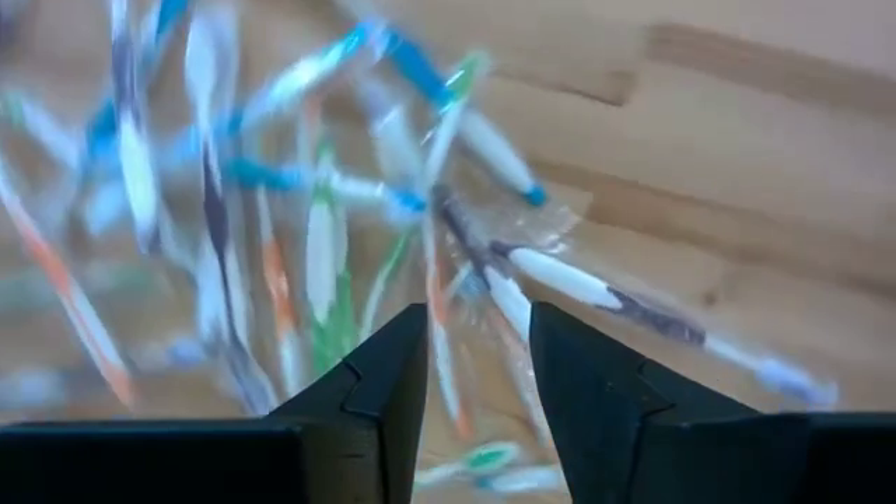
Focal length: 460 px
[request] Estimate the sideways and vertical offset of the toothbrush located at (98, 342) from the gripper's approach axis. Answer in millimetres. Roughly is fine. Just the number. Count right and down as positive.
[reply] -224, 97
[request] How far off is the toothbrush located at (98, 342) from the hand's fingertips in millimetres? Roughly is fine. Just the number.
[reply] 283
